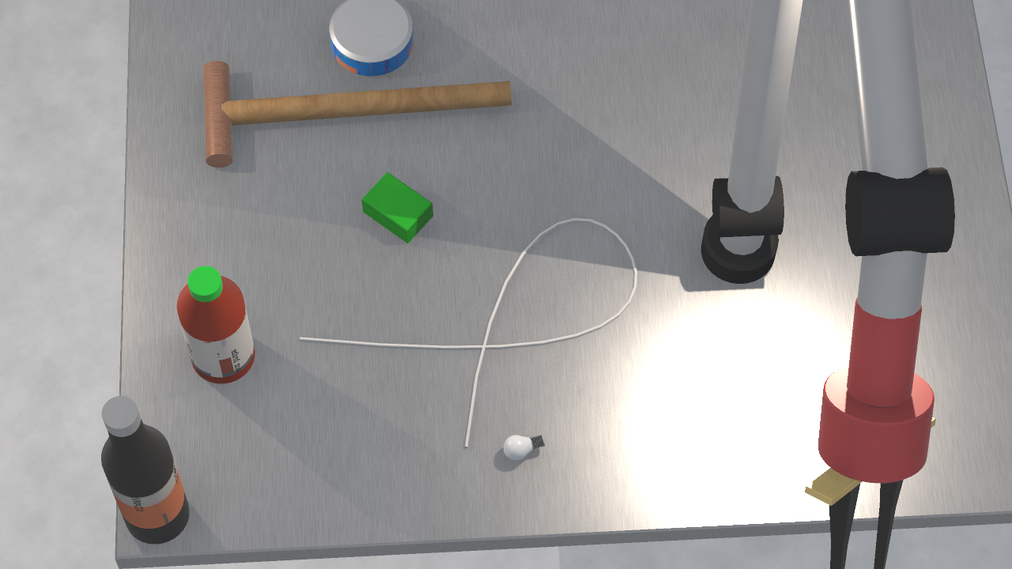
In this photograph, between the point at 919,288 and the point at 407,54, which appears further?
the point at 407,54

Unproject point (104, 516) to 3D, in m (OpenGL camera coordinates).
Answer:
(-0.502, -0.291, -2.739)

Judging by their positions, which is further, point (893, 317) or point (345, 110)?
point (345, 110)

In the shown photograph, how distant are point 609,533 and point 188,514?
388 mm

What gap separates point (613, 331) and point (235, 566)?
0.802m

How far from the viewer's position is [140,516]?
1946 mm

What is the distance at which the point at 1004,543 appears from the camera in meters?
2.732

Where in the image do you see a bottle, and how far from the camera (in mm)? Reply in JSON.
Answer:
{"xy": [142, 474], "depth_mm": 1877}

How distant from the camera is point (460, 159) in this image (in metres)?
2.199

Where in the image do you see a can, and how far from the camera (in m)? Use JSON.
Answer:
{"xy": [371, 36], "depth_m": 2.224}

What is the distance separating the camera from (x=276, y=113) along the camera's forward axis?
2.197 m

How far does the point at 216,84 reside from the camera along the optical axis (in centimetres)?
220.6

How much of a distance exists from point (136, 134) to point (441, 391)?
422mm

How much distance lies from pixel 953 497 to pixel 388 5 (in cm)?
75.2

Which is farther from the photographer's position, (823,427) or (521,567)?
(521,567)

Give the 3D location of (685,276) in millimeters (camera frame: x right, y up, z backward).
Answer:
(176, 7, -2140)

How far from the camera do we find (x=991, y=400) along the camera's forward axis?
2082 millimetres

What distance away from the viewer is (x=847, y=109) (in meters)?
2.229

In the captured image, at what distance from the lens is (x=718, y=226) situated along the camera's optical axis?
2.059 metres
